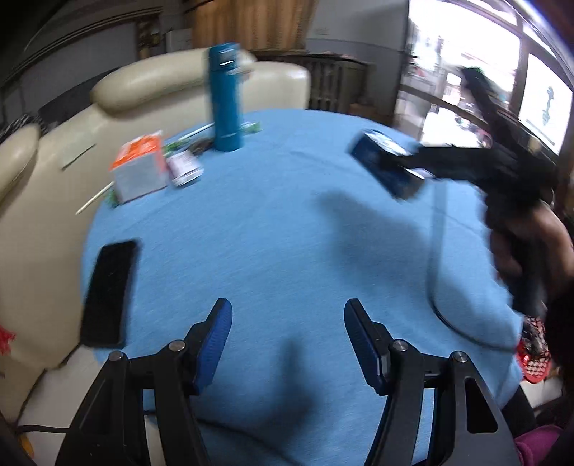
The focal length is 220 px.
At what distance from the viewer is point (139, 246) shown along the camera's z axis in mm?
237

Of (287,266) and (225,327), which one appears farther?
(287,266)

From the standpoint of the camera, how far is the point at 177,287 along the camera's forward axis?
205 mm

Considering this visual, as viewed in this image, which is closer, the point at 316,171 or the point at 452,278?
the point at 452,278

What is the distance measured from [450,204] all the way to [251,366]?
42.6 cm

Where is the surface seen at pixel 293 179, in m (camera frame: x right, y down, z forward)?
(0.011, -0.107, 0.341)

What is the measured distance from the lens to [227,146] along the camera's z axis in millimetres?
404

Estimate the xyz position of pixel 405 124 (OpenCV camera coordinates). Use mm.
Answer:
(1058, -1079, 1532)

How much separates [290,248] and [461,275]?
0.765 feet

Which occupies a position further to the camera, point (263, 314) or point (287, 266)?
point (287, 266)

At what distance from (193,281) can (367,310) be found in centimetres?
17.6

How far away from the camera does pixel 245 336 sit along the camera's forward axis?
0.177 meters

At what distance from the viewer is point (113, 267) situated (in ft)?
0.670

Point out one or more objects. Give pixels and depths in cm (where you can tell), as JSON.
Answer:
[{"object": "black cable", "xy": [434, 272]}, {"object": "table", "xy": [269, 233], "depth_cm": 25.9}, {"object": "teal flask", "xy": [226, 97], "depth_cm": 32.9}, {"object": "cream sofa", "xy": [54, 172]}, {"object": "small white-and-purple box", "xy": [185, 167], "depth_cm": 33.6}, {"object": "black phone", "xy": [108, 294], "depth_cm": 18.0}]

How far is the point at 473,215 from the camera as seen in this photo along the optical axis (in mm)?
317

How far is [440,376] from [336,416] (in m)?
0.111

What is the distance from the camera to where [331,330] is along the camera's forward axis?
18.4 cm

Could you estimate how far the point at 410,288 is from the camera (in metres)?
0.213
